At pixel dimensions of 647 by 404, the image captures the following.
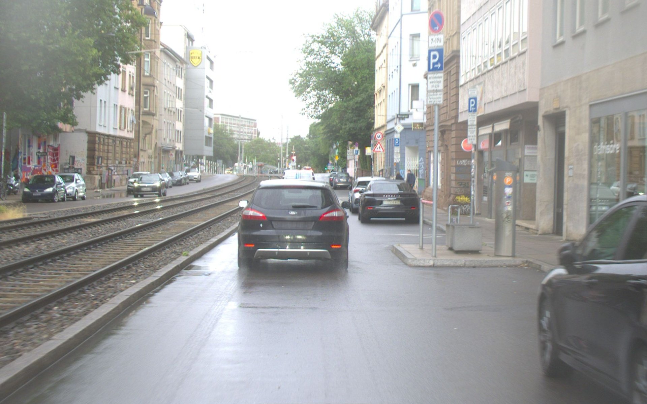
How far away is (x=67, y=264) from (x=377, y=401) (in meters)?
13.0

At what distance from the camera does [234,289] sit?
51.4 ft

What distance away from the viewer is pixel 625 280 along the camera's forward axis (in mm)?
7220

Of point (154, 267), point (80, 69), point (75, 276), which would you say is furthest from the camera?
point (80, 69)

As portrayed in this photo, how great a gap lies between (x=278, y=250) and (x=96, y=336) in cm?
717

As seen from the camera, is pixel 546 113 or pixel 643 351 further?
pixel 546 113

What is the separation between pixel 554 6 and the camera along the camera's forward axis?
3015 centimetres

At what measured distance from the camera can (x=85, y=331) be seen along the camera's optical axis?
418 inches

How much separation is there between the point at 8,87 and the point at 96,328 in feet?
193

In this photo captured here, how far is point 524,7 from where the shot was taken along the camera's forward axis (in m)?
32.9

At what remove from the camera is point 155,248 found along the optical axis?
24666 millimetres

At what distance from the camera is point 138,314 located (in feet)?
42.7

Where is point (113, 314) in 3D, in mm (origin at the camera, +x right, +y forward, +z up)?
(-2116, 11747, -1185)

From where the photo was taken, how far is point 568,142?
29722 millimetres

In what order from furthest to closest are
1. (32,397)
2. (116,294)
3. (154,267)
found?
(154,267), (116,294), (32,397)

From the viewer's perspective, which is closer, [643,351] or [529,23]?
[643,351]

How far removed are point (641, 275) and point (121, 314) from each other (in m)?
6.61

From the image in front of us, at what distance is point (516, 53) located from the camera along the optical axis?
34.4 meters

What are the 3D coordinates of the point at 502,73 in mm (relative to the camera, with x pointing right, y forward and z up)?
(5655, 36100, 3877)

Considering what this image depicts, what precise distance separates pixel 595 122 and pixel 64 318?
51.4 feet

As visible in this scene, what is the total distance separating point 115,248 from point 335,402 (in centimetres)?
1670

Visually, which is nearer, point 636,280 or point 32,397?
point 636,280

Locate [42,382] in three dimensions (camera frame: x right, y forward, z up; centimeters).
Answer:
(-204, 846, -135)
